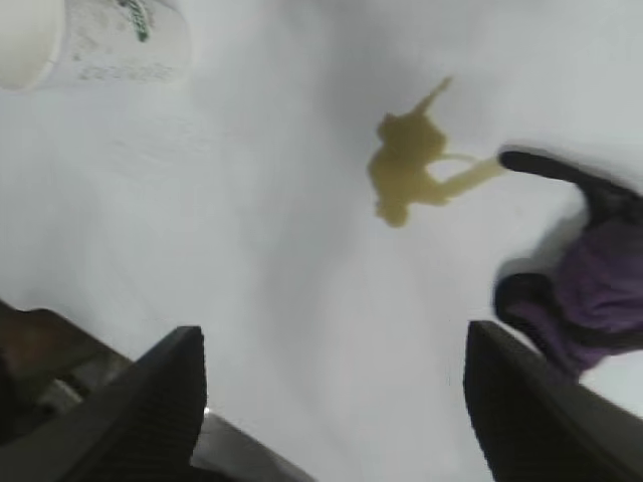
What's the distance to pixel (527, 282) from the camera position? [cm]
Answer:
That's 26.4 cm.
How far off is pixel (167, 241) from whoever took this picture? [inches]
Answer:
Looks like 16.1 in.
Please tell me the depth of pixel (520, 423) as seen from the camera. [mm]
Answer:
Approximately 93 mm.
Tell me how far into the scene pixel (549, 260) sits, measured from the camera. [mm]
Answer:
Close to 284 mm.
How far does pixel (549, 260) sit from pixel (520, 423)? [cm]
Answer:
It comes to 21.1 cm.
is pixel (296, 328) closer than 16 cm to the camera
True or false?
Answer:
False
